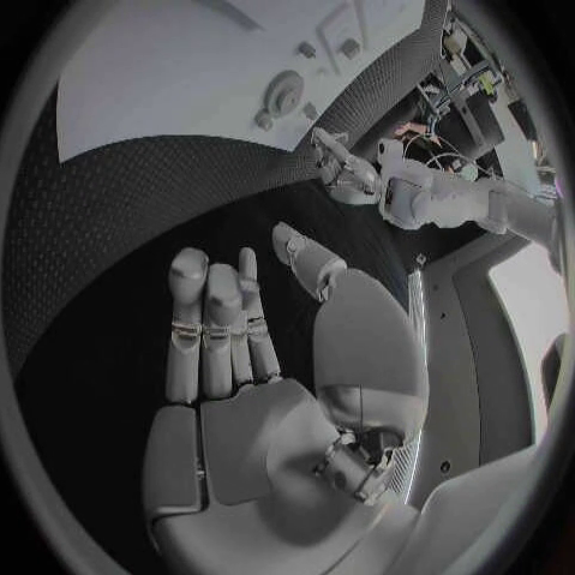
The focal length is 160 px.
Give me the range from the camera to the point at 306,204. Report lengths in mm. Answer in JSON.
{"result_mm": 1159}

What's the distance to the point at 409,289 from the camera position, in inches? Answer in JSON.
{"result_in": 87.7}

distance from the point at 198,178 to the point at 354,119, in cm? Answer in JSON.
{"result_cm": 46.6}

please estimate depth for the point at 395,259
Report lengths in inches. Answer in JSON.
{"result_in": 82.9}

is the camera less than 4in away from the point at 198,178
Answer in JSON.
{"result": false}

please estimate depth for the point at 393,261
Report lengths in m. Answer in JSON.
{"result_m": 2.034}

